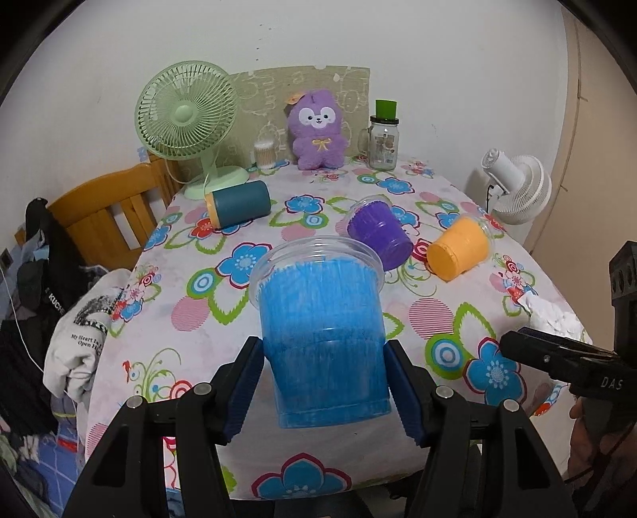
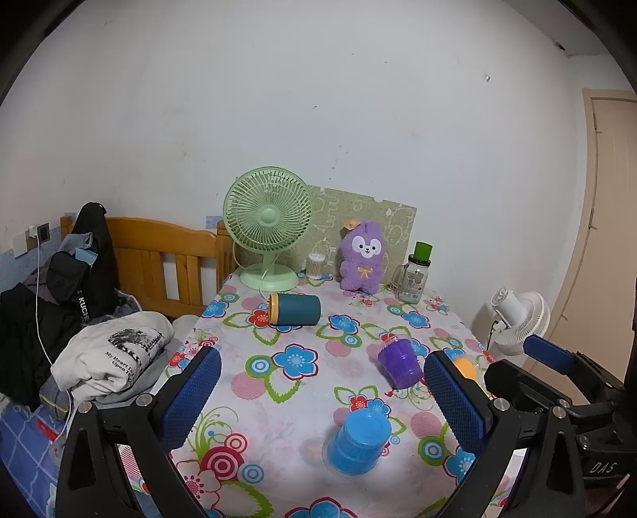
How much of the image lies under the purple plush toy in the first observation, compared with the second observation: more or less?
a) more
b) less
a)
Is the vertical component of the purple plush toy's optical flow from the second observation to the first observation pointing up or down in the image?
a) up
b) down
a)
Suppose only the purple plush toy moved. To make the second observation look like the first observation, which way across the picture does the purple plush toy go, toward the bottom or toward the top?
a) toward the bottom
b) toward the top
b)
